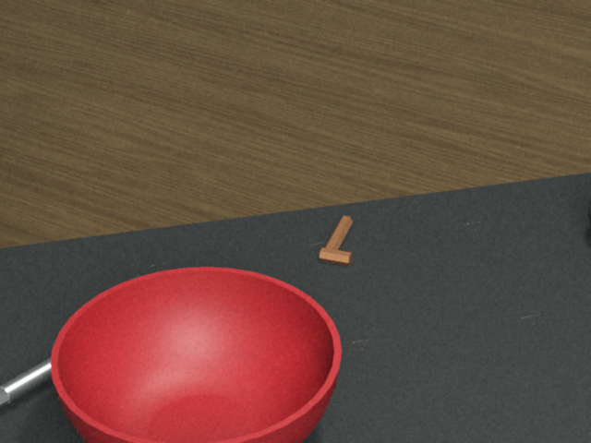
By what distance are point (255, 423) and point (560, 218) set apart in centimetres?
24.4

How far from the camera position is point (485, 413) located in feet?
2.128

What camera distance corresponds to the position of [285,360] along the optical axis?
2.140 feet

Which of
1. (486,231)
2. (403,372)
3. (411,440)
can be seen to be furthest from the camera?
(486,231)

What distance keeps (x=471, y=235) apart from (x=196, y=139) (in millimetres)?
2577

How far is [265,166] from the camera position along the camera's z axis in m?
3.215

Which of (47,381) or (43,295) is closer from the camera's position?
(47,381)

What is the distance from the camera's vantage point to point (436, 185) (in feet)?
10.294

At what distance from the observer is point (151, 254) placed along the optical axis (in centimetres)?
76.1

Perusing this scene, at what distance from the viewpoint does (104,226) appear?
3009mm

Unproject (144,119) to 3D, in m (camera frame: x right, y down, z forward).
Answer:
(-0.369, -0.249, 3.407)

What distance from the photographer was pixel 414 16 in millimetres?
3894

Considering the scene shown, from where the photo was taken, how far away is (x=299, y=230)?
78.0cm

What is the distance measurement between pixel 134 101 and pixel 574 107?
43.01 inches

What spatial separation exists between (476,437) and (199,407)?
5.06 inches

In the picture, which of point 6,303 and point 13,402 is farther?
point 6,303

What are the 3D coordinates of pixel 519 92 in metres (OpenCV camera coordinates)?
(0.563, -0.324, 3.508)

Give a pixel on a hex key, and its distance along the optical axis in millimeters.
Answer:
[335,243], 758 millimeters
